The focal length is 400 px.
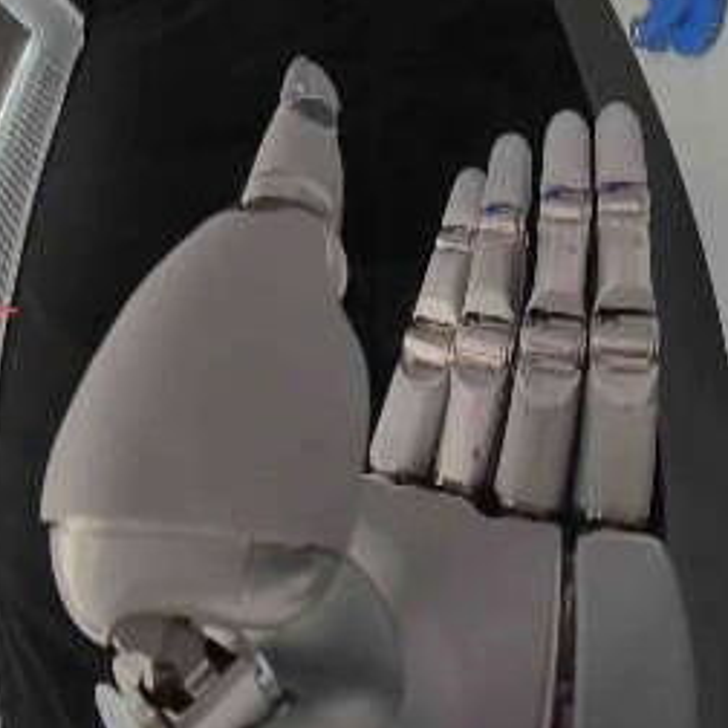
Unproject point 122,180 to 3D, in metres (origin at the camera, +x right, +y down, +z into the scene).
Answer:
(-0.671, -0.377, 0.896)

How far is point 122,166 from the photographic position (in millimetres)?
904

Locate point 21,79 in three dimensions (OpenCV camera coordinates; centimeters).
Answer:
(-129.9, -77.0, 93.7)

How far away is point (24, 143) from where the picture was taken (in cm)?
99.3

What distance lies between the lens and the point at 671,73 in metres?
0.156

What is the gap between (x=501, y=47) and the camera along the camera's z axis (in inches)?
24.51

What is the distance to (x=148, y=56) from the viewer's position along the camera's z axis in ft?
3.085

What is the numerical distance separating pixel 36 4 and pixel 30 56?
0.201 m

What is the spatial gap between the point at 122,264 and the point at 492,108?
90.0cm

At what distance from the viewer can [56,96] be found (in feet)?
3.519

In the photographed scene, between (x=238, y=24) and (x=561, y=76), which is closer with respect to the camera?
(x=561, y=76)

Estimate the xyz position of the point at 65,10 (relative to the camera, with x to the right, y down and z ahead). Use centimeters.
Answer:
(-127.0, -110.4, 102.9)

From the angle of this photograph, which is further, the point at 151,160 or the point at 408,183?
the point at 151,160

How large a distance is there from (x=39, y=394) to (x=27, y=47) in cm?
107.7

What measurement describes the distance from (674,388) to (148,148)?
1.134 metres

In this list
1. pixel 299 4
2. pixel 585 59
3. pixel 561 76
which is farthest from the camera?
pixel 299 4

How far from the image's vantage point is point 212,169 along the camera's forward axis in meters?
0.797

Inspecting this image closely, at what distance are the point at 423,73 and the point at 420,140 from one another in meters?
0.126

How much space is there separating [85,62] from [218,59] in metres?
0.806

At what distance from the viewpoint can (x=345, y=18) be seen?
0.733 metres

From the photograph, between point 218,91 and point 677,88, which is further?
point 218,91

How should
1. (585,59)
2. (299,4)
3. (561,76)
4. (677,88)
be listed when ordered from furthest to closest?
(299,4)
(561,76)
(585,59)
(677,88)

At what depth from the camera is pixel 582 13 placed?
271 millimetres
